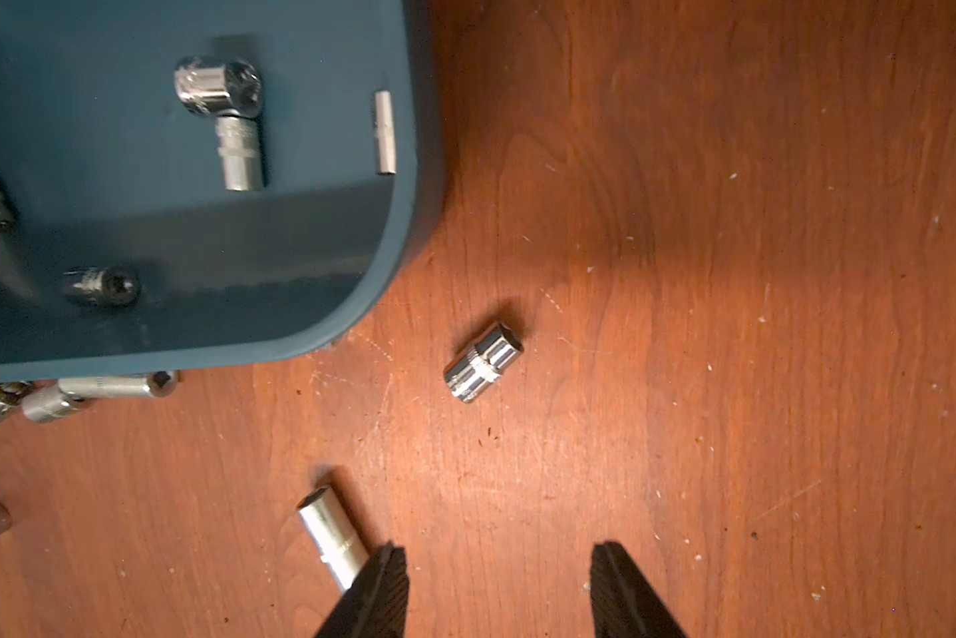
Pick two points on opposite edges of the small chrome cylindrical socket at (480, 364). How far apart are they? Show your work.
Real size ≈ 3.1 cm
Endpoints: (453, 394), (512, 332)
Size in the image = √((512 − 453)² + (394 − 332)²) = 86 px
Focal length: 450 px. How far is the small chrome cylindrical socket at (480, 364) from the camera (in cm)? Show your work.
Depth = focal length × real size / size in the image = 450 × 3.1 / 86 = 16.2 cm
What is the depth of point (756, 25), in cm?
14.1
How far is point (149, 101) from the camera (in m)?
0.175
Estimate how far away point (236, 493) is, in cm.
21.2
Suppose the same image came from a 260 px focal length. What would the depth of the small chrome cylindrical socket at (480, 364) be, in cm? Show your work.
Depth = focal length × real size / size in the image = 260 × 3.1 / 86 = 9.4 cm
